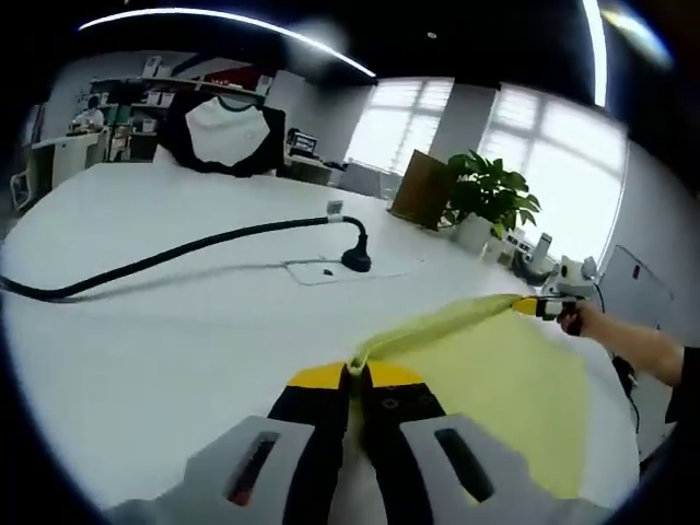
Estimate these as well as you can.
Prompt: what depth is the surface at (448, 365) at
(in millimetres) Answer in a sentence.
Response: It's roughly 155 mm from the lens.

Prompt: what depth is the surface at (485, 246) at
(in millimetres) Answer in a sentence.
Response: It's roughly 747 mm from the lens.

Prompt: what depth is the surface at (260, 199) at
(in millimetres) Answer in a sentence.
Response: It's roughly 415 mm from the lens.

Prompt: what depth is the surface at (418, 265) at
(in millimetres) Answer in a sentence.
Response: It's roughly 386 mm from the lens.

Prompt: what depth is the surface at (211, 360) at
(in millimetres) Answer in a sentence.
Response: It's roughly 101 mm from the lens.

